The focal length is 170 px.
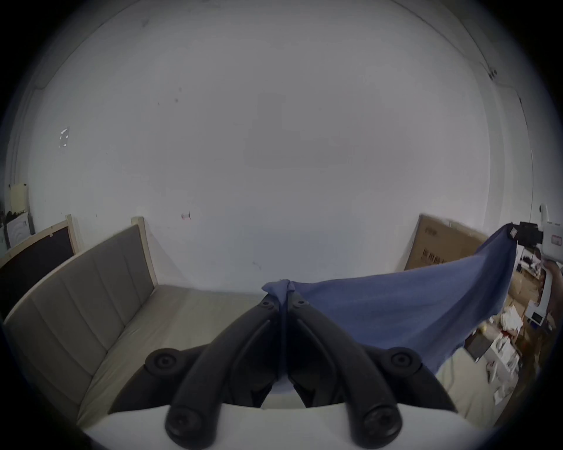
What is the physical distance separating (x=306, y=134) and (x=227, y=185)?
384mm

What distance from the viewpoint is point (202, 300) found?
69.0cm

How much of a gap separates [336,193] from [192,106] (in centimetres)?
74.4

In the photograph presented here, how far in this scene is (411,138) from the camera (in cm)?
62.3

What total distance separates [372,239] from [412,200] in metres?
0.330

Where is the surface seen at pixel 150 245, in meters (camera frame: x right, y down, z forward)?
(-0.678, 0.102, 0.689)

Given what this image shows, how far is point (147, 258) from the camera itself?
676 mm

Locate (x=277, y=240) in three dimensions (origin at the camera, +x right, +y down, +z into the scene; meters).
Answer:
(-0.020, 0.065, 0.731)

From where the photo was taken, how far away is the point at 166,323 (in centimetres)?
50.5

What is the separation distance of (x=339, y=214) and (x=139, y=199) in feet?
3.163

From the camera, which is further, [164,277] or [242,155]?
[164,277]

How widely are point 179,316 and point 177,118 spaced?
2.816 feet

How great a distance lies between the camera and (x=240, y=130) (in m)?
0.584

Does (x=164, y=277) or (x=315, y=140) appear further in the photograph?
(x=164, y=277)

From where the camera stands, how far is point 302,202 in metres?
0.689

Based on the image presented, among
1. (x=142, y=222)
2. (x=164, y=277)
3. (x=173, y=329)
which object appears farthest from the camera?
(x=164, y=277)

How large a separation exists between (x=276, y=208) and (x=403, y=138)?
0.745 metres

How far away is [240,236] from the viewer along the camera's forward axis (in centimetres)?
71.4

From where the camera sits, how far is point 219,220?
68.4 cm

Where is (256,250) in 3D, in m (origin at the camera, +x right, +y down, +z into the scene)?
(-0.112, 0.114, 0.739)

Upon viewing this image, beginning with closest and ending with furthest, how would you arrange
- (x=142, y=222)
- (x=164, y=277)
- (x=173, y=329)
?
1. (x=173, y=329)
2. (x=142, y=222)
3. (x=164, y=277)

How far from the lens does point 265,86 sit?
0.533m
